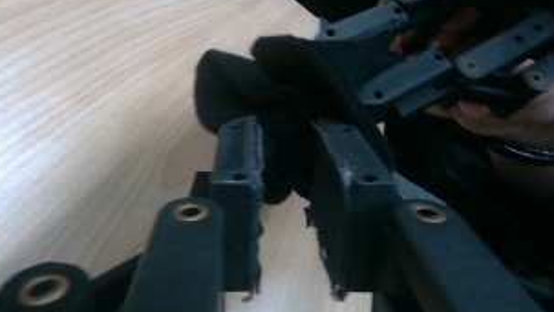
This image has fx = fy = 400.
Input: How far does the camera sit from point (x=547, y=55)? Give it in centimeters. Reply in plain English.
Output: Point (x=547, y=55) appears at a camera distance of 15.1 cm.
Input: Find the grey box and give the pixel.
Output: I don't see any grey box in this image.
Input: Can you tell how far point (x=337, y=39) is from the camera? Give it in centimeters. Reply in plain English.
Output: In this image, the depth of point (x=337, y=39) is roughly 12.6 cm.
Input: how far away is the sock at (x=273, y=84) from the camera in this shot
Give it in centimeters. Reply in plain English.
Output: The range from the camera to the sock at (x=273, y=84) is 11.9 cm.
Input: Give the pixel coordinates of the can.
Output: I don't see a can.
